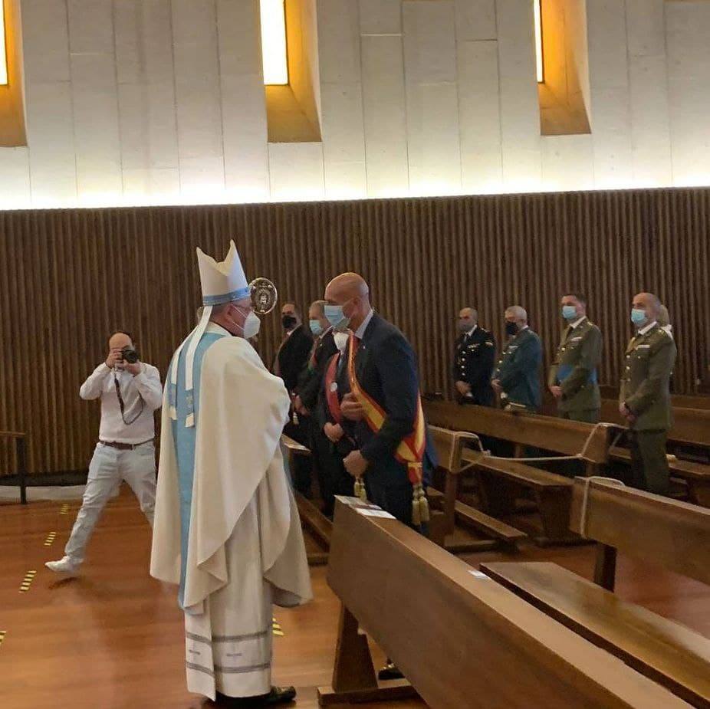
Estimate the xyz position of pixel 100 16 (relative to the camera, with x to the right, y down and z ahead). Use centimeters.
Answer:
(-262, -349, 1088)

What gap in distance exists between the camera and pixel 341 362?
17.9 feet

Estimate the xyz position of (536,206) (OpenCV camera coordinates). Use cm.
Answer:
(200, -163, 1161)

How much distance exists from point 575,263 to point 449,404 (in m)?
3.03

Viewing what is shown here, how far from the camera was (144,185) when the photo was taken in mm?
10984

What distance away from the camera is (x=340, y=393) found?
511 centimetres

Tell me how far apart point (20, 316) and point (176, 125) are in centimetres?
255

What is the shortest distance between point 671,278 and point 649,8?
3035 mm

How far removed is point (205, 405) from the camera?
4012mm

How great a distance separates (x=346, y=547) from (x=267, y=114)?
27.2ft

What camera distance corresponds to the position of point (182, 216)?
36.1 ft

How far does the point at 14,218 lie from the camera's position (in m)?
10.7

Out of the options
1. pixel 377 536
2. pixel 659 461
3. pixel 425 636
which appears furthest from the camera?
pixel 659 461

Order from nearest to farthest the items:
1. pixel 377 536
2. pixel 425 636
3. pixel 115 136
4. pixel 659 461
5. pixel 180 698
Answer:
pixel 425 636 → pixel 377 536 → pixel 180 698 → pixel 659 461 → pixel 115 136

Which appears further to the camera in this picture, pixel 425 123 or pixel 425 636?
pixel 425 123

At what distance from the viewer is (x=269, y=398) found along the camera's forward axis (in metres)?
4.03

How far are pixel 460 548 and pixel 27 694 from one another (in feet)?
9.92

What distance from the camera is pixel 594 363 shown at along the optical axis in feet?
27.6

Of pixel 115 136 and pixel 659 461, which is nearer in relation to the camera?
pixel 659 461

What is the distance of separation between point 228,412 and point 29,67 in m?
7.99

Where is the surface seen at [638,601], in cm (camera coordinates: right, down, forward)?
(144, 126, 537)

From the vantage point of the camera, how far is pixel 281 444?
4258 mm

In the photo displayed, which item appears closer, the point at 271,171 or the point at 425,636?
the point at 425,636
